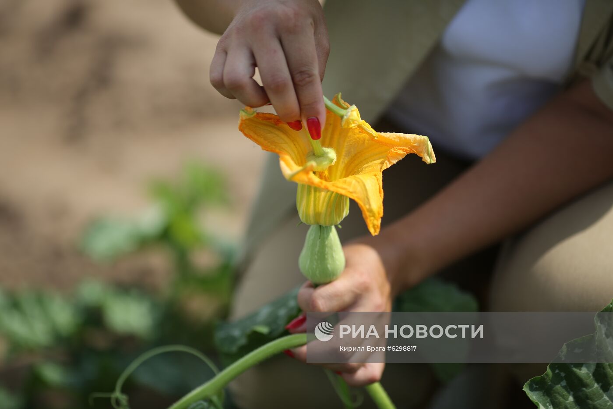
Distance, the green leaf @ (438,303) to the yellow squash flower @ (338,169)? -> About 7.6 inches.
What gripper opening do I need for the green plant stem @ (240,368)? -> About 0.3 inches.
Work out how far the green unripe zucchini @ (322,255) is from the green plant stem @ (240,368). -> About 3.9 inches.
Does the green unripe zucchini @ (322,255) measure wider than 0.5 inches across? -> Yes.
